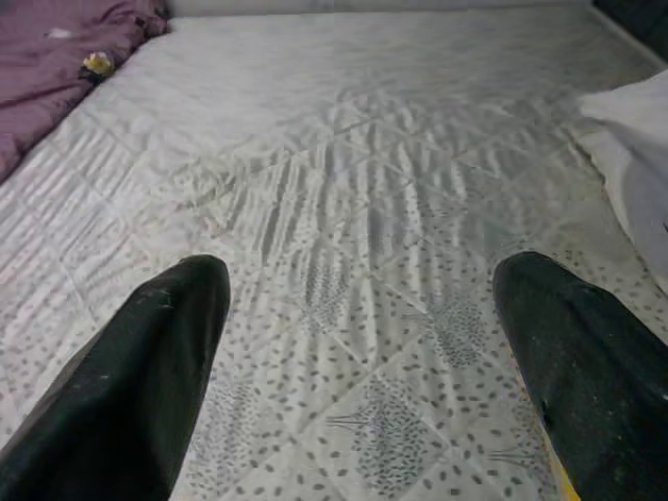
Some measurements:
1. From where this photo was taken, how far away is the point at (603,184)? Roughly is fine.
63 cm
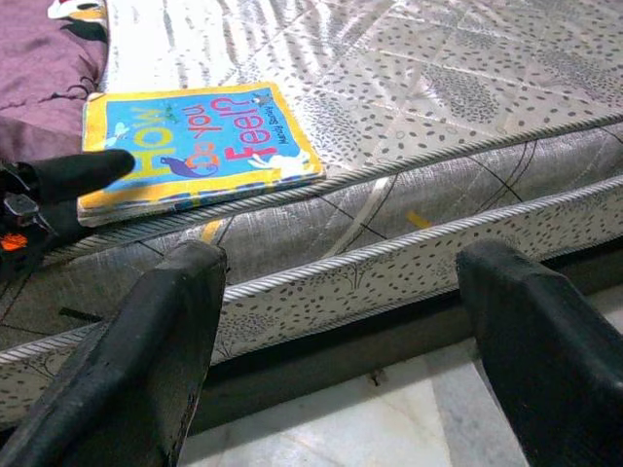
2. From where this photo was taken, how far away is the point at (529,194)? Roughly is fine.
38 cm
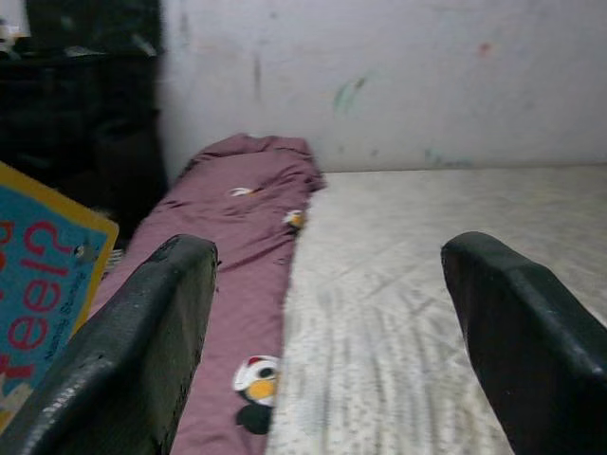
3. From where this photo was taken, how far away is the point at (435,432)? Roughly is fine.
49 cm
